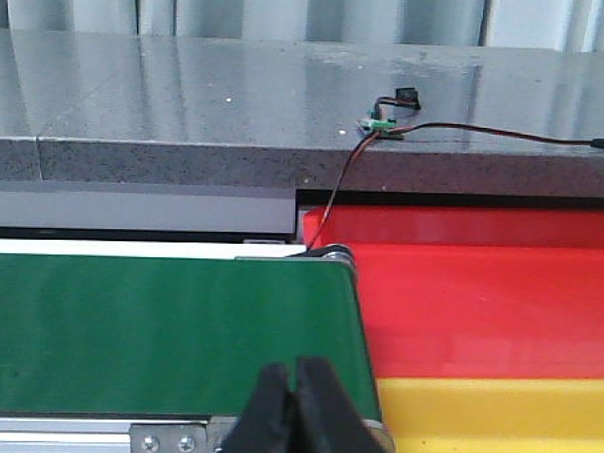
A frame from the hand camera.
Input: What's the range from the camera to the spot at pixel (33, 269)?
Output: 39.7 centimetres
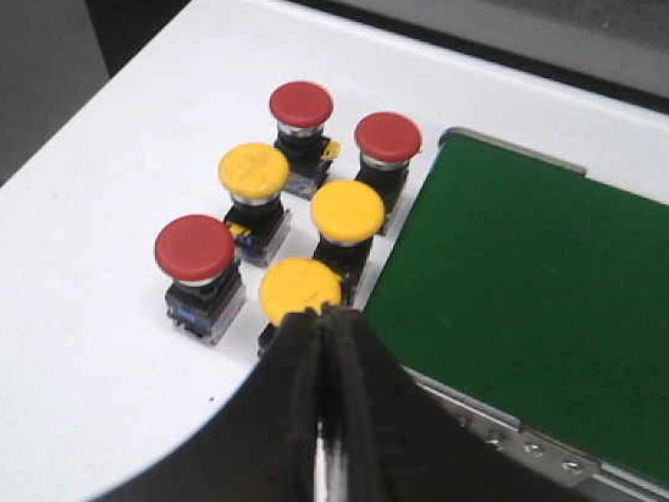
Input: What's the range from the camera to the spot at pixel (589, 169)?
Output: 42.5 centimetres
